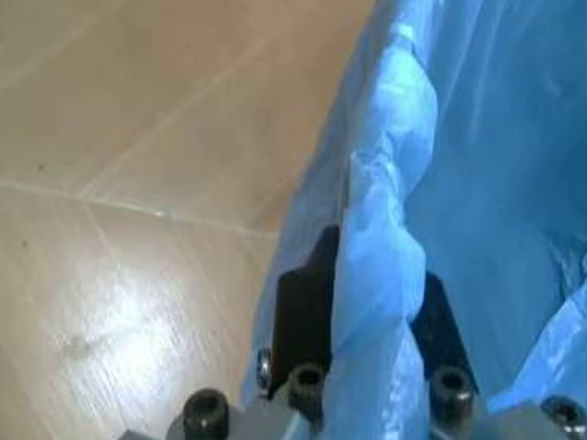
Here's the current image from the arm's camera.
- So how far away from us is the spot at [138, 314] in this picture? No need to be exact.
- The spot at [138, 314] sits about 24 inches away.
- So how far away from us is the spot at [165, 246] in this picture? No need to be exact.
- The spot at [165, 246] sits about 25 inches away.
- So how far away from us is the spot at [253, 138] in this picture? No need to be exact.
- The spot at [253, 138] sits about 27 inches away.
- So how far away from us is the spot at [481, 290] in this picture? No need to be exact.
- The spot at [481, 290] sits about 9 inches away.
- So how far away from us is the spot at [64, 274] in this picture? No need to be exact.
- The spot at [64, 274] sits about 24 inches away.
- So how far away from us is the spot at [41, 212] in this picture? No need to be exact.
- The spot at [41, 212] sits about 24 inches away.
